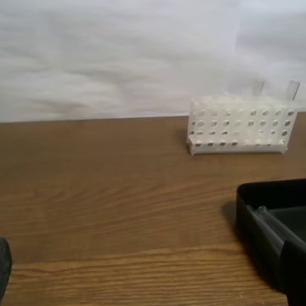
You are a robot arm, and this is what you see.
To line the gripper up with the rack @ column 242, row 128, it needs to move 0.149 metres to the right.
Projected onto the approach axis, the distance from the fingertips to the rack @ column 242, row 128 comes to 0.390 metres.
